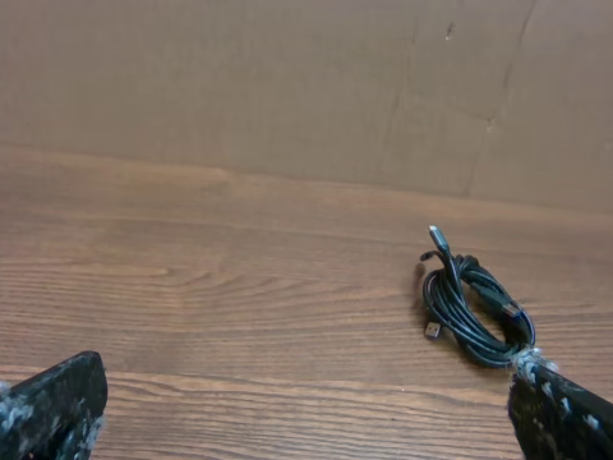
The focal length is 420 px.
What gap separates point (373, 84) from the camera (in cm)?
56.5

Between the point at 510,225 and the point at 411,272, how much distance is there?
0.745ft

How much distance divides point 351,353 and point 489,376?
112 millimetres

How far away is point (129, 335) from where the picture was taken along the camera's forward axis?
1.035 feet

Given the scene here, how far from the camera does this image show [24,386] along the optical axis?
7.4 centimetres

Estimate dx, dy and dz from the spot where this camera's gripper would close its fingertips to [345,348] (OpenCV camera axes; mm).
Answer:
(31, 62, 239)

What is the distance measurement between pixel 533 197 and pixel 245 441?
0.60 m

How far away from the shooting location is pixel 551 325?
396 millimetres

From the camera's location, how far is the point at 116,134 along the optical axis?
58.2cm

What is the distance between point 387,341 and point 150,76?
0.45m

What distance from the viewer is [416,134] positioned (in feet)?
1.97

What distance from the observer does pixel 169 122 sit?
0.58m

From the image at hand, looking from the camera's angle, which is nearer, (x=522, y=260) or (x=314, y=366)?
(x=314, y=366)

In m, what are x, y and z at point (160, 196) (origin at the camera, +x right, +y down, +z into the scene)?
(-0.179, -0.041, 0.510)

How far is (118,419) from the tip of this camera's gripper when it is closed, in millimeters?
216

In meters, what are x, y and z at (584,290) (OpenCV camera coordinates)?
(0.312, 0.068, 0.456)

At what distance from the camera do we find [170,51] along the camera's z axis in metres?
0.54

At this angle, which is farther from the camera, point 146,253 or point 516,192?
point 516,192

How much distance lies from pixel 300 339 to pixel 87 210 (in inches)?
11.44

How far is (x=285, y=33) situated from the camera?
53.0 centimetres

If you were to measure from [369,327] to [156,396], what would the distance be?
0.580 feet

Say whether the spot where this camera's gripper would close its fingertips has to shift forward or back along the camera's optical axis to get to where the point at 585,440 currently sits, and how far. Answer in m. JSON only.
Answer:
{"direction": "back", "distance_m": 0.025}

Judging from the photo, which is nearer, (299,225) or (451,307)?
(451,307)

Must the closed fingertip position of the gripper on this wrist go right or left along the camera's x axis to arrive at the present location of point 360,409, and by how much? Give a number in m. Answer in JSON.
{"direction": "right", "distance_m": 0.037}

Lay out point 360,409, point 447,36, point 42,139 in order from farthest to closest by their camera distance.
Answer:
1. point 42,139
2. point 447,36
3. point 360,409

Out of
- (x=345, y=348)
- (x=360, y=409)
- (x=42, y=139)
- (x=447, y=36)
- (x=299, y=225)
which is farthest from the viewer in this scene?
(x=42, y=139)

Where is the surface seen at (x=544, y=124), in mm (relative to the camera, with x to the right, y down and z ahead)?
(351, -155, 600)
